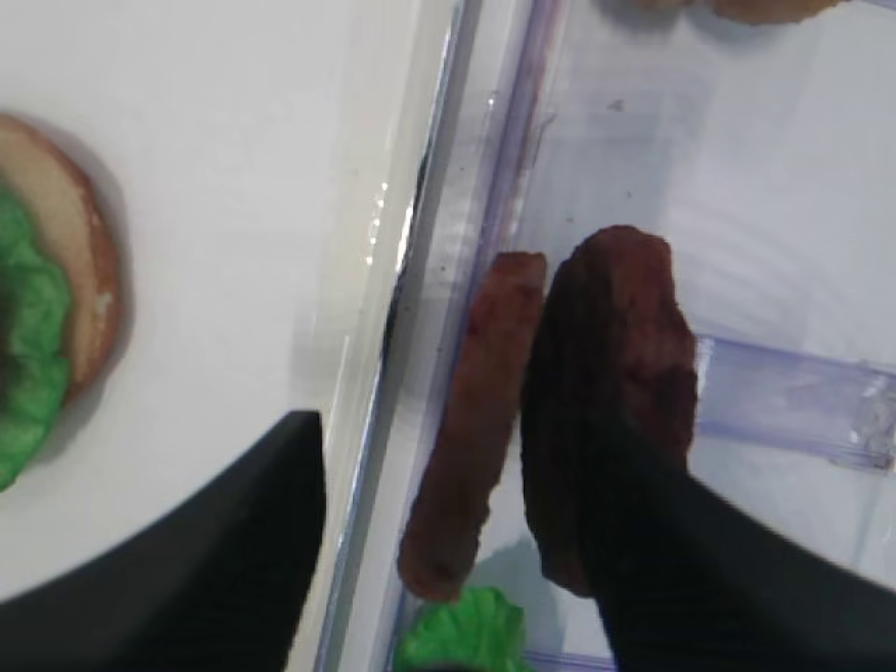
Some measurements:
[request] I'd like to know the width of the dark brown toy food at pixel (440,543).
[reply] 1.4 centimeters
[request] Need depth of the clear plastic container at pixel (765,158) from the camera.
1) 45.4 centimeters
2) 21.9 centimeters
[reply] 2
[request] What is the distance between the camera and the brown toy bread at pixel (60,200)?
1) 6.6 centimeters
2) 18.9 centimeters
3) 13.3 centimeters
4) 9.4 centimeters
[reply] 2
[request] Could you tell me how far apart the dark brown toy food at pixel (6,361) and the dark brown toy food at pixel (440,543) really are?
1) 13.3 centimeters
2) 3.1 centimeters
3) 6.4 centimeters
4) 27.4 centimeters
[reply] 1
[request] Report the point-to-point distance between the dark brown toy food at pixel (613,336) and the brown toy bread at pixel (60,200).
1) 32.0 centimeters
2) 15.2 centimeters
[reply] 2
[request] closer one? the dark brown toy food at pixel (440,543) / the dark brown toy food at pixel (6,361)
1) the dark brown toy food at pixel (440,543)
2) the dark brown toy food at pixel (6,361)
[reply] 1
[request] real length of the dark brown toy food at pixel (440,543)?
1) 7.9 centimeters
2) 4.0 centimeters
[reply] 1
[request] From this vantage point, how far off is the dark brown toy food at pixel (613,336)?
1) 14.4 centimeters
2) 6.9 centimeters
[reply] 1
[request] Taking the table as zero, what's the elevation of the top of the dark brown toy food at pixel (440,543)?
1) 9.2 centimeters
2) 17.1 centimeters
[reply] 1
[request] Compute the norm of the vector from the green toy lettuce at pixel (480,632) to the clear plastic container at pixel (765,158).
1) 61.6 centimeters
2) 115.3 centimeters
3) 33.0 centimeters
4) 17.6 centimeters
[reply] 4
